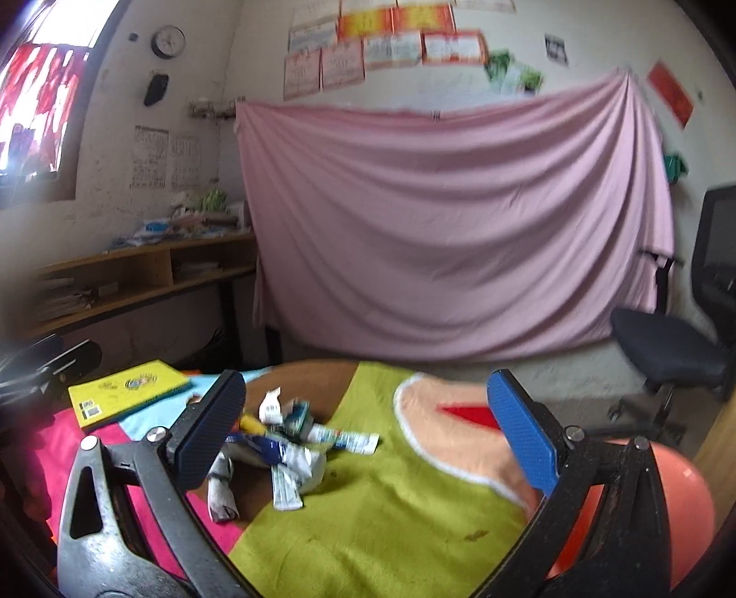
The scene depth at point x=331, y=180 is 1041 mm.
Between point x=440, y=376 and point x=238, y=438, the nearer to the camera turns out to be point x=238, y=438.
Depth comparison of point x=318, y=135 and point x=224, y=493: the farther is point x=318, y=135.
Of point x=221, y=90 and point x=421, y=191, the camera is farther from point x=221, y=90.
The 3D distance between point x=238, y=438 and point x=331, y=180 comes to 1009 mm.
